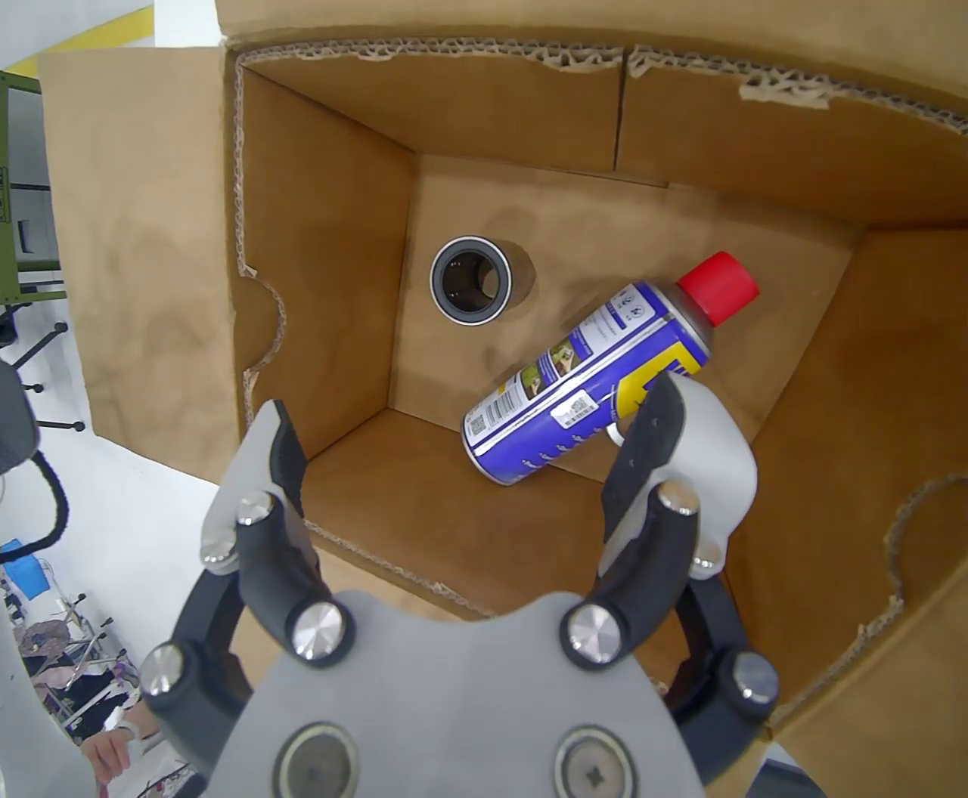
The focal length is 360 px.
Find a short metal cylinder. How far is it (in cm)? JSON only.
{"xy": [479, 278], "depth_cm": 25.9}
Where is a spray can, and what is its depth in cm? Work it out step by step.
Location: (596, 375)
Edge pixels: (468, 454), (747, 273)
Span in pixels = √((747 - 468)² + (454 - 273)²) = 333 px
Actual span ≈ 19.8 cm
Depth = focal length × actual span / span in pixels = 360 × 19.8 / 333 = 21.4 cm
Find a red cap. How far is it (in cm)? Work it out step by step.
Location: (721, 286)
Edge pixels: (700, 263), (738, 310)
Span in pixels = √((738 - 700)² + (310 - 263)²) = 60 px
Actual span ≈ 3.3 cm
Depth = focal length × actual span / span in pixels = 360 × 3.3 / 60 = 19.8 cm
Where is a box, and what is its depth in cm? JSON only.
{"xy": [277, 190], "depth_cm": 17.1}
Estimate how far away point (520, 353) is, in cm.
28.7
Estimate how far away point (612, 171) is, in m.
0.214
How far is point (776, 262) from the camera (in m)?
0.209
